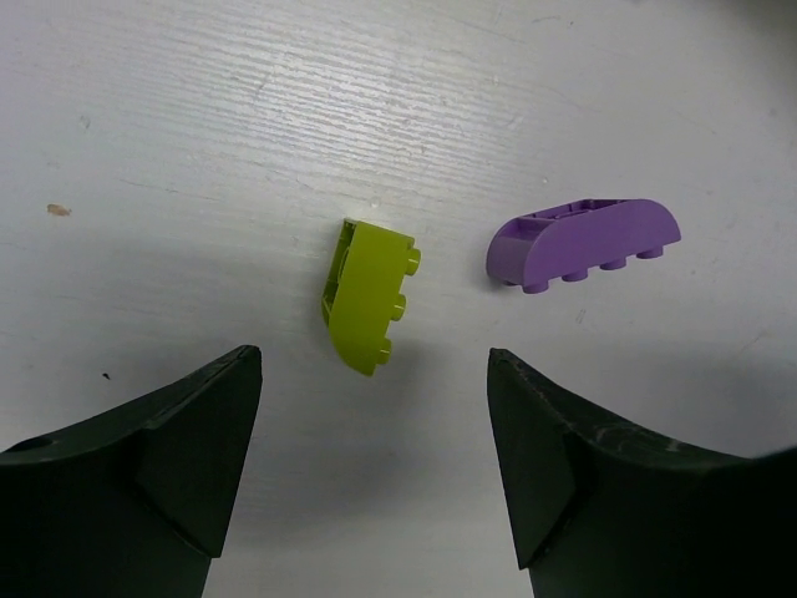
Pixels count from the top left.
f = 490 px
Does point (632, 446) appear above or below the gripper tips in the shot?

Below.

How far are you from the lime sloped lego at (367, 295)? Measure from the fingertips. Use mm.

20 millimeters.

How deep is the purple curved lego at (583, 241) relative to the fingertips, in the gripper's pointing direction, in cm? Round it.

4 centimeters.

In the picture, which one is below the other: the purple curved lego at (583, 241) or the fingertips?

The fingertips.

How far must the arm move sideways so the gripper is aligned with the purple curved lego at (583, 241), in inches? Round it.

Right 3 inches.

